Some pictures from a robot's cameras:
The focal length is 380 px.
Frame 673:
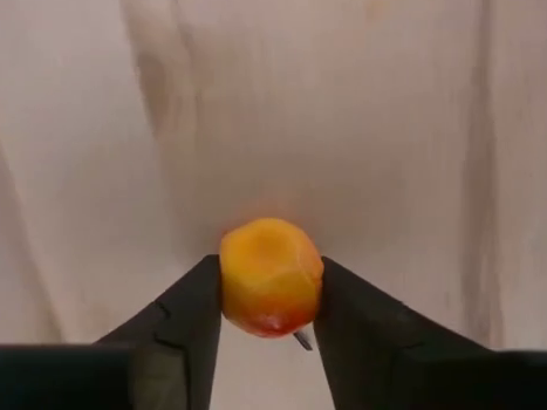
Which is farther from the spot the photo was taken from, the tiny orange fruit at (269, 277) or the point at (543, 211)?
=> point at (543, 211)
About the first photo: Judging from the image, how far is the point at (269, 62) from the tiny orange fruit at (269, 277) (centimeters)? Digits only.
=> 5.5
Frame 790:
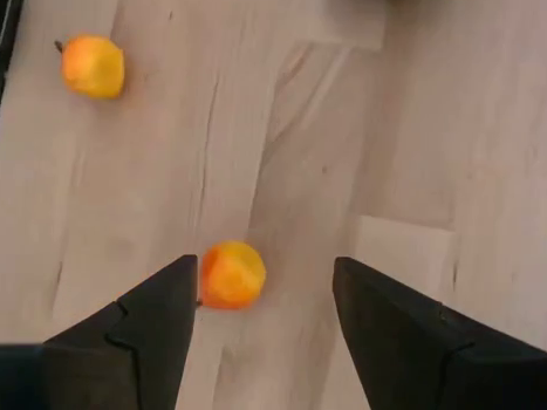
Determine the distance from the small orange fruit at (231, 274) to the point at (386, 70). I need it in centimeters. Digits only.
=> 11.8
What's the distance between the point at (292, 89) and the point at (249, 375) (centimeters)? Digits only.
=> 13.8
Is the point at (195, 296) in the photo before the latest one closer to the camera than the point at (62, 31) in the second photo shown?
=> Yes
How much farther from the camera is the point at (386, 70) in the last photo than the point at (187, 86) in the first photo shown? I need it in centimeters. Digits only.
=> 8.3
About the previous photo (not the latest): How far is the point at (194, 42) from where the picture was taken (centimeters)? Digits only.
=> 9.6
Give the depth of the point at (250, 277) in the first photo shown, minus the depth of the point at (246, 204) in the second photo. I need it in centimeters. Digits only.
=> -9.1
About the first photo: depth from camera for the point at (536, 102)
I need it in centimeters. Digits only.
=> 11.0
